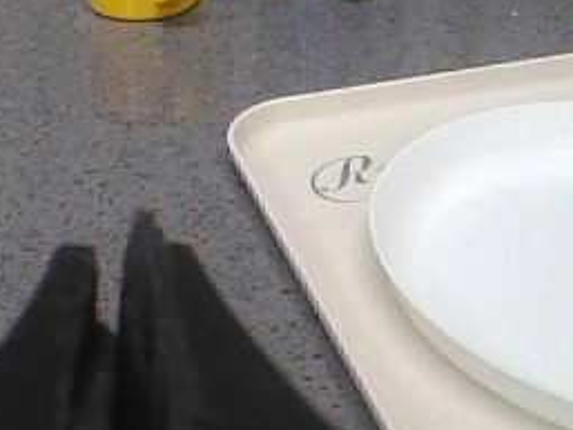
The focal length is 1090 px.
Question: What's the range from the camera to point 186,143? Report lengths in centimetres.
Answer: 49 centimetres

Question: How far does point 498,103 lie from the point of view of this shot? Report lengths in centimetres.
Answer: 52 centimetres

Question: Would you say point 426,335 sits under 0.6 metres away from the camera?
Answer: yes

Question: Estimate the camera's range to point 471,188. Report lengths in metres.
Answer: 0.46 metres

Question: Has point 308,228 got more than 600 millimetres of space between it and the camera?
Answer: no

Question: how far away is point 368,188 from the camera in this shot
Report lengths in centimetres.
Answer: 46 centimetres

